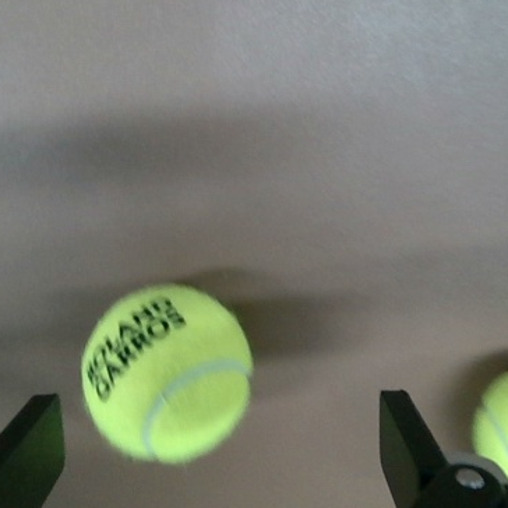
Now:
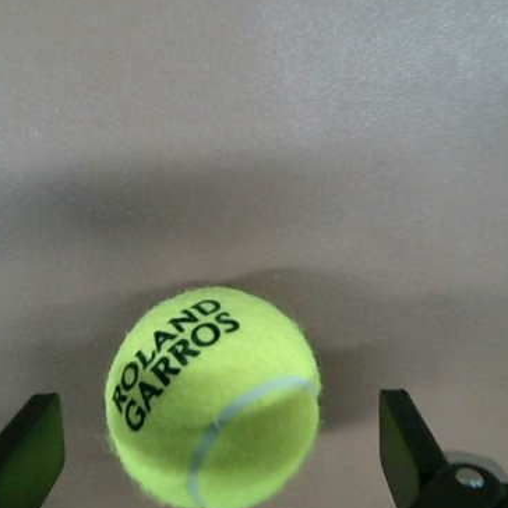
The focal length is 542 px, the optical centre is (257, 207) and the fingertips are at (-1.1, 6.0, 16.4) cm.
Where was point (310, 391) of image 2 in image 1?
[236, 371]
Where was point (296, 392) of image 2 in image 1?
[223, 373]
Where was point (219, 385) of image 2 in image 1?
[166, 369]
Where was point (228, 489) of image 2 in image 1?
[173, 446]
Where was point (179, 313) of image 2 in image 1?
[139, 307]
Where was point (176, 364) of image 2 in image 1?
[135, 352]
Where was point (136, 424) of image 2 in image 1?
[103, 396]
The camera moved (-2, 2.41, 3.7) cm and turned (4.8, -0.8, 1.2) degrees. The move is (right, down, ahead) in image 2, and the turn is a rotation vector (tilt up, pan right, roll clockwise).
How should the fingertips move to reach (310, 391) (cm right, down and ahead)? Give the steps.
Match in image 1: (236, 371)
Lens distortion: small
Without the rotation = (236, 371) rotated by (-4.8, 0.8, -1.2) degrees = (247, 422)
Parallax in x = 247 - 310 = -63 px
Pixels from centre = 247 - 257 = -10 px
Depth = (focal length * move right - pixels from centre * move ahead) / parallax = (542 * (-2) - (-10) * 3.7) / (-63) = (-1084 - (-37)) / (-63) = -1047 / (-63) = 16.6 cm
Right of the camera = (x - centre x) * depth / focal length = (310 - 257) * 16.6 / 542 = 1.6 cm
Down from the camera = (y - centre y) * depth / focal length = (391 - 207) * 16.6 / 542 = 5.6 cm
Offset = (right, down, depth) - fingertips = (1.6, 5.6, 16.6) - (-1.1, 6.0, 16.4) = (2.7, -0.4, 0.2) cm
Between the fingers? maybe
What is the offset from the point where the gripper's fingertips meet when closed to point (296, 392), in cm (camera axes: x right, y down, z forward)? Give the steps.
Match in image 1: (223, 373)
Lens distortion: small
Without the rotation = (223, 373) rotated by (-4.8, 0.8, -1.2) degrees = (234, 425)
Parallax in x = 234 - 296 = -62 px
Pixels from centre = 234 - 257 = -23 px
Depth = (focal length * move right - pixels from centre * move ahead) / parallax = (542 * (-2) - (-23) * 3.7) / (-62) = (-1084 - (-85.1)) / (-62) = -998.9 / (-62) = 16.1 cm
Right of the camera = (x - centre x) * depth / focal length = (296 - 257) * 16.1 / 542 = 1.2 cm
Down from the camera = (y - centre y) * depth / focal length = (392 - 207) * 16.1 / 542 = 5.5 cm
Offset = (right, down, depth) - fingertips = (1.2, 5.5, 16.1) - (-1.1, 6.0, 16.4) = (2.3, -0.5, -0.3) cm
Between the fingers? maybe
